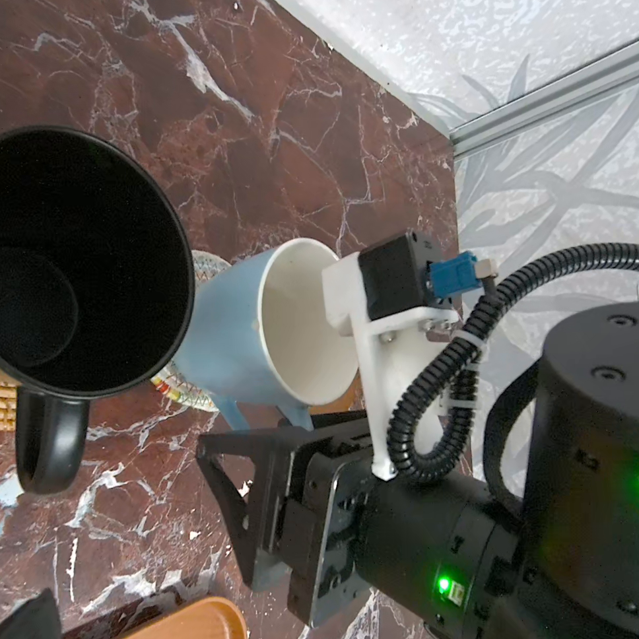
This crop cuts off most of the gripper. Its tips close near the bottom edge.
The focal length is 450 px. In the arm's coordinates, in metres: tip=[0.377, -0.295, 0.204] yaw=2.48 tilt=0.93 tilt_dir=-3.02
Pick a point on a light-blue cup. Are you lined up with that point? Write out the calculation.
Light-blue cup: at (263, 349)
Spot straight below the gripper: (10, 513)
Gap right in the image: about 0.073 m
Gap up in the image: about 0.074 m
Image right, in the arm's axes = (cos(yaw), sin(yaw)) = (cos(2.48), sin(2.48)) = (-0.789, 0.614)
Image up, in the arm's axes = (-sin(yaw), cos(yaw)) = (-0.614, -0.789)
Move = gap right * image right + gap up * image up = 0.073 * (-0.789, 0.614) + 0.074 * (-0.614, -0.789) = (-0.103, -0.014) m
Target = tip + move = (0.377, -0.295) + (-0.103, -0.014) = (0.274, -0.309) m
Distance to move = sqrt((-0.103)^2 + (-0.014)^2) = 0.104 m
Lined up (within 0.02 m)? 0.104 >= 0.02, so no
